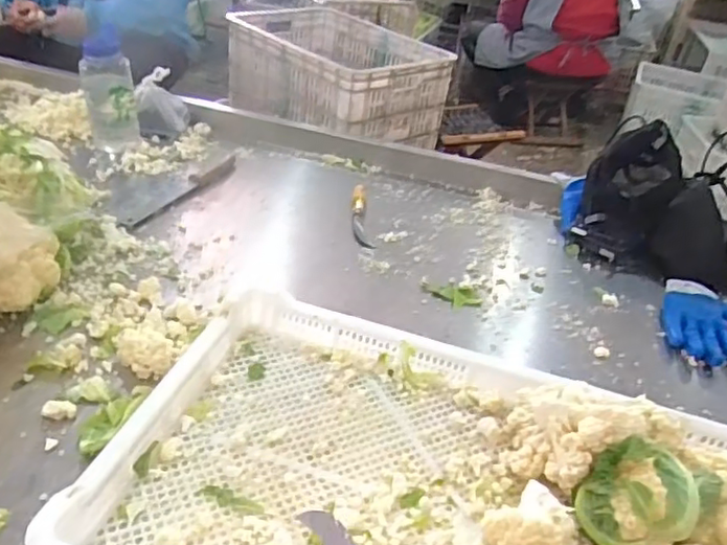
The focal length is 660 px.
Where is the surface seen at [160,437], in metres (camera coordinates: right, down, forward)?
(-0.211, 0.172, 0.680)

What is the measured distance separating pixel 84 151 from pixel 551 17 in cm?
153.9

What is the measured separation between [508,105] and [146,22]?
52.46 inches

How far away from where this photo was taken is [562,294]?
1016 mm

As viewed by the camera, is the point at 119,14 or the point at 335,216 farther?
the point at 119,14

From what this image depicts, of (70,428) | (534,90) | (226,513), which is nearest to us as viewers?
(226,513)

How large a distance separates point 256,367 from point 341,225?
38.0 cm

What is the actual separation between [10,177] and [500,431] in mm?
703

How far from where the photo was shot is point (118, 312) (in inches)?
33.81

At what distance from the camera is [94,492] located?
593 mm

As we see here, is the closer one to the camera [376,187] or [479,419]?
[479,419]

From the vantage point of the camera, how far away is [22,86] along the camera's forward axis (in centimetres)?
138.4

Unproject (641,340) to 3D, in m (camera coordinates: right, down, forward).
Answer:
(0.393, 0.096, 0.949)

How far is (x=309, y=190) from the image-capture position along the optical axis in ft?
3.91

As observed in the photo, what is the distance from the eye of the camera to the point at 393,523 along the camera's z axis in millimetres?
640

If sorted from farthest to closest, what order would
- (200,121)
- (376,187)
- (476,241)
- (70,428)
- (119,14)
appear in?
(119,14), (200,121), (376,187), (476,241), (70,428)

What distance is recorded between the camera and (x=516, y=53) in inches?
88.21

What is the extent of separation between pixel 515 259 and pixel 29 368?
0.72 metres

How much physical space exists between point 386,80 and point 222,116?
354 mm

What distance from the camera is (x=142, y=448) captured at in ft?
2.15

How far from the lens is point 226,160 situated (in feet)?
4.11

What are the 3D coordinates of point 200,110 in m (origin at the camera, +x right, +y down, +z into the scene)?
(-0.342, -0.340, 1.378)

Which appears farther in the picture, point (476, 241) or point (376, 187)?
point (376, 187)
